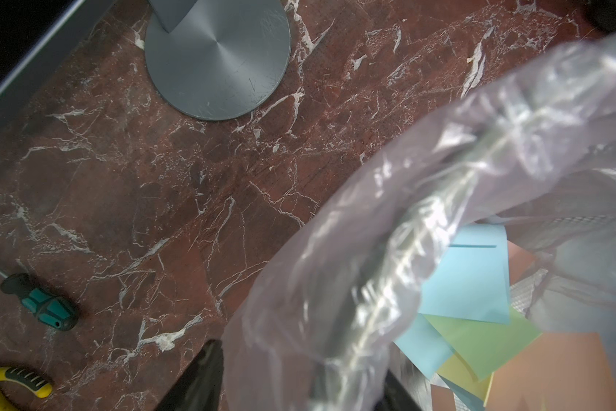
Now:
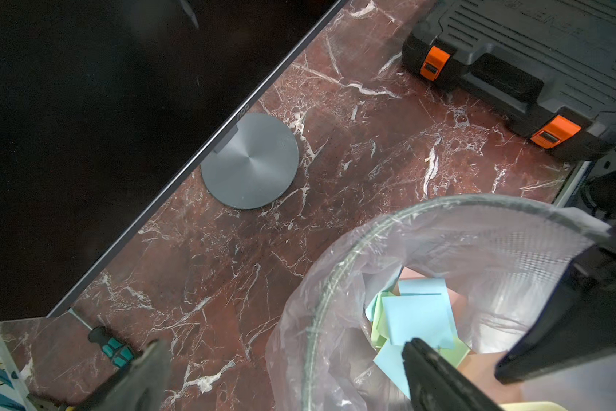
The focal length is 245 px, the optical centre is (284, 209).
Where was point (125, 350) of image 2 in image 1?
[54, 304]
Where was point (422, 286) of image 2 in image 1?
[468, 235]
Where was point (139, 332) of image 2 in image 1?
[75, 280]
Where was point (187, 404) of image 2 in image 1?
[144, 364]
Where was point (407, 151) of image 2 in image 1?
[444, 45]
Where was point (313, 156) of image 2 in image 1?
[311, 47]
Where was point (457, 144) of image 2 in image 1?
[515, 38]
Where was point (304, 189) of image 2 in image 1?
[297, 96]
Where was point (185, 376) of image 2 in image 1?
[140, 333]
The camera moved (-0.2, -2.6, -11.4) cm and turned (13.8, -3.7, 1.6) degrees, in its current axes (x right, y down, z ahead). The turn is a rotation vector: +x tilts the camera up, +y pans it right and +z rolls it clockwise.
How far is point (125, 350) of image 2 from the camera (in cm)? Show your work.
In image 1: (54, 304)
Lens distortion: small, but non-square pixels can throw off triangulation
Depth by eye ≈ 39.8 cm
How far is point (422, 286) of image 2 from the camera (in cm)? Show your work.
In image 1: (468, 235)
Lens distortion: small
With the camera's turn undone = (468, 235) rotated by (-13.8, 3.7, -1.6) degrees = (507, 295)
Shift in x = 507 - 422 = 85 px
Pixels from centre = 507 - 284 = 223 px
Depth = (focal length × move right - pixels from centre × move ahead) / shift = (245 × (-0.2) - 223 × (-11.4)) / 85 = (-49 - (-2542.2)) / 85 = 2493.2 / 85 = 29.3 cm
